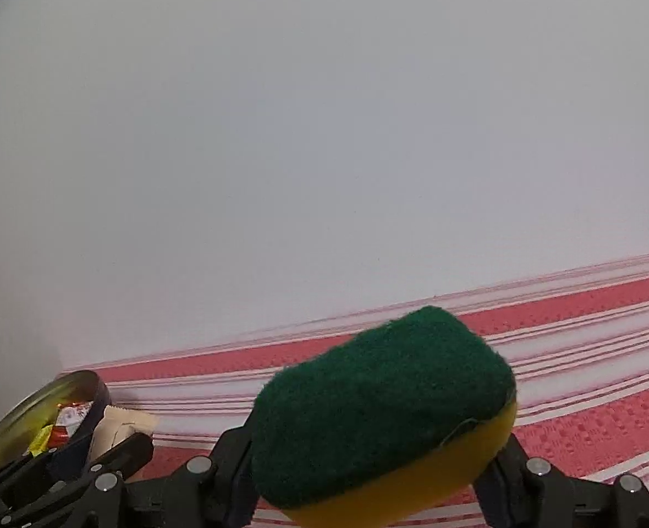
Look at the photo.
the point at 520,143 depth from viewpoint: 290 mm
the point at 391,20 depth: 269 mm
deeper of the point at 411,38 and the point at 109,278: the point at 109,278
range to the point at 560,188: 296 mm
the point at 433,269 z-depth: 363 mm
